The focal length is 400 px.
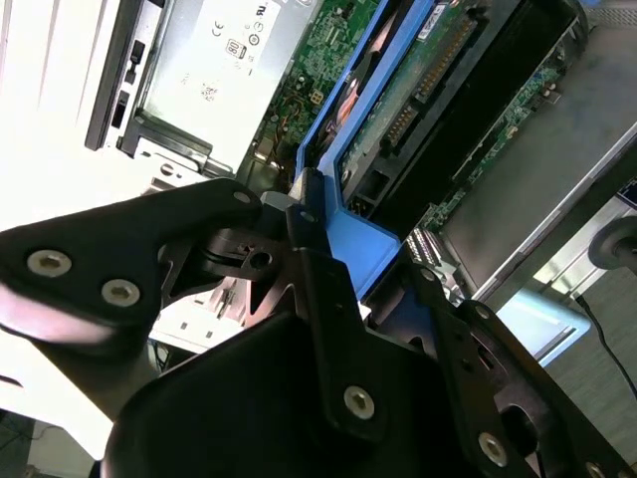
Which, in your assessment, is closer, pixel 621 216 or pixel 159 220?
pixel 159 220

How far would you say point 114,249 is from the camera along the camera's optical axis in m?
0.07

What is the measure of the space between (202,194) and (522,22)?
97 mm

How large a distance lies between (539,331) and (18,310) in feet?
2.10

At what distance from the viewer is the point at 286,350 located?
0.08 m

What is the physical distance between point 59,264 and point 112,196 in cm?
46.0

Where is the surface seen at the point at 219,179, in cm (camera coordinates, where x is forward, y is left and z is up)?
(11.2, 2.8, 1.6)

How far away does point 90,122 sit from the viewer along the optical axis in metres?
0.26

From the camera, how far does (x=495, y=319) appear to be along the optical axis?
0.12 meters

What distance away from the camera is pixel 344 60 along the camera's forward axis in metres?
0.38

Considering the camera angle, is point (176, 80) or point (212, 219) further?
point (176, 80)

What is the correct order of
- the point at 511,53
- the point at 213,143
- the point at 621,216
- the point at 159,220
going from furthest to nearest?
the point at 621,216 → the point at 213,143 → the point at 511,53 → the point at 159,220

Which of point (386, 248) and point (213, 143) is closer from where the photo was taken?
point (386, 248)

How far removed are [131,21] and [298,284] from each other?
22.4 centimetres

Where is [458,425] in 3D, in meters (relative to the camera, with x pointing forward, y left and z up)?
(0.070, -0.025, -0.034)

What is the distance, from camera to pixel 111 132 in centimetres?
26.7

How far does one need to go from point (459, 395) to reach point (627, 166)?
0.30 meters

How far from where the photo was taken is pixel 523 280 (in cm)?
33.7

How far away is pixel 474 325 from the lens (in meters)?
0.12

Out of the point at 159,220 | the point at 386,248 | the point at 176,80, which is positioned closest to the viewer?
the point at 159,220

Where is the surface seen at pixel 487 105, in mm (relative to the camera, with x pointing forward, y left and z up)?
(115, -50, 39)

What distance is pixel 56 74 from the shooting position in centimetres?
40.2

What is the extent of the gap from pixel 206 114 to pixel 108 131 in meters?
0.07
